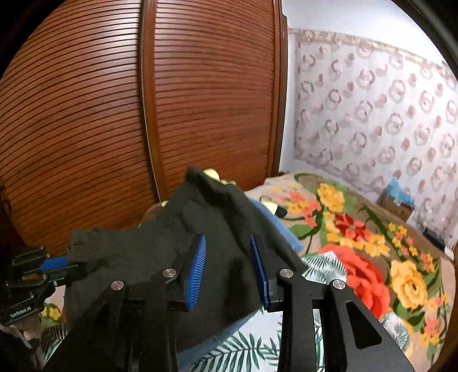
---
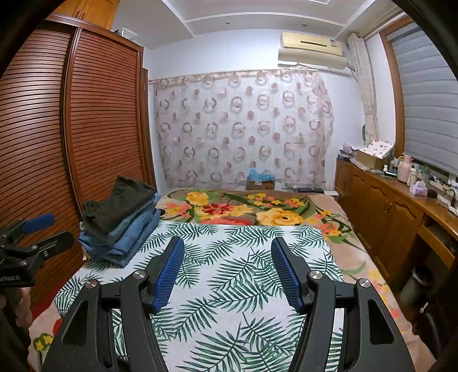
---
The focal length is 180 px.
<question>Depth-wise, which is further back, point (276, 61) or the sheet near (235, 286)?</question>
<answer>point (276, 61)</answer>
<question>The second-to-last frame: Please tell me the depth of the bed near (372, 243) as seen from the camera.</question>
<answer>580 millimetres</answer>
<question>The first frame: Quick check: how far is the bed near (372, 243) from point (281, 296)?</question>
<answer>839 millimetres</answer>
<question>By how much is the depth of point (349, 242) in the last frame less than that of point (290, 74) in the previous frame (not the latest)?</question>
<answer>720 millimetres</answer>
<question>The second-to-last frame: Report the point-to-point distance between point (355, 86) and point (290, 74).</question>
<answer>732 millimetres</answer>
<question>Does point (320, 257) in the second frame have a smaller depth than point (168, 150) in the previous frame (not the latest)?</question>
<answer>yes</answer>
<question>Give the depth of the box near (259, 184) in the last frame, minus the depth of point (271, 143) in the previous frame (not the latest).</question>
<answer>916 millimetres</answer>
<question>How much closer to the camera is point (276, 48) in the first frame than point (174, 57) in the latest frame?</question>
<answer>1056 millimetres</answer>
